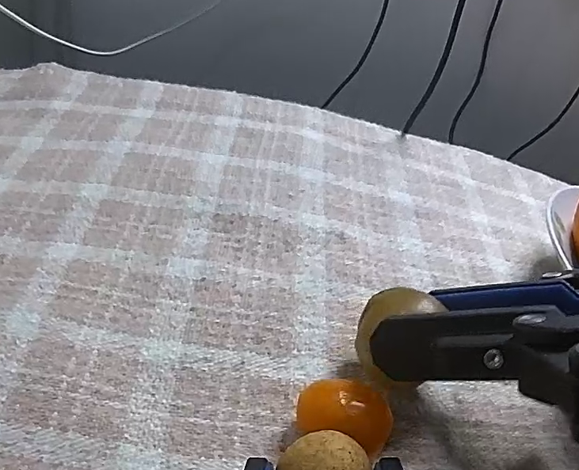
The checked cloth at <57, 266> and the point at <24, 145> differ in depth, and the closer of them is the checked cloth at <57, 266>.
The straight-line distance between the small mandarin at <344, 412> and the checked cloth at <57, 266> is 4.5 inches.
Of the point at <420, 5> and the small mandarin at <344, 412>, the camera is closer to the small mandarin at <344, 412>.
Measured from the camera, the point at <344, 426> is 4.9 inches away.
